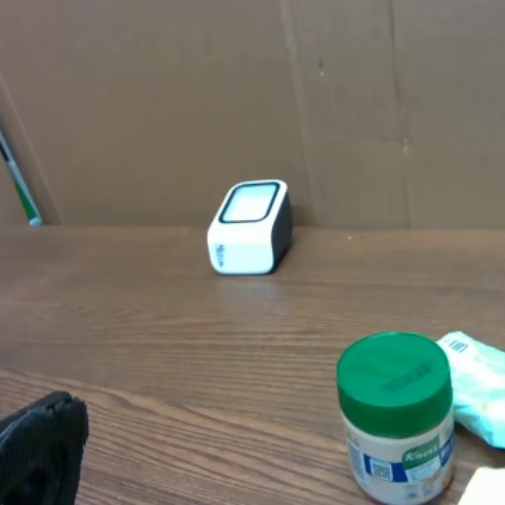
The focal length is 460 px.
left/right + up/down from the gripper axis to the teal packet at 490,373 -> 4.7in to the right, 5.7in down
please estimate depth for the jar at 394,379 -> about 9.9in
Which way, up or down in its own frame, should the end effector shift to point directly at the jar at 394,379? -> down
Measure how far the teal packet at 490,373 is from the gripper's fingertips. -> about 10.5in
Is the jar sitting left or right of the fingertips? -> right
